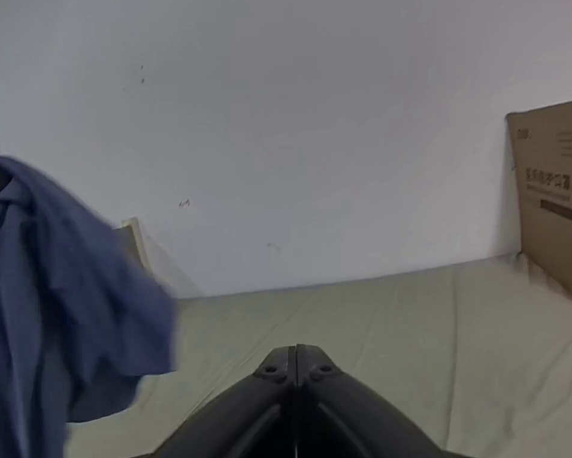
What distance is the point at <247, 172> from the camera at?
Approximately 1253 millimeters.
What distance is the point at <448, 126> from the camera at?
Approximately 1051 millimeters.
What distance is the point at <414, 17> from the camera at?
Approximately 983 millimeters.
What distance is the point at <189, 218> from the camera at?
Approximately 1351 millimeters.
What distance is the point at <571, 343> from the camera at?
Approximately 517 millimeters.
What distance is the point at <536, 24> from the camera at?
Approximately 865 millimeters.
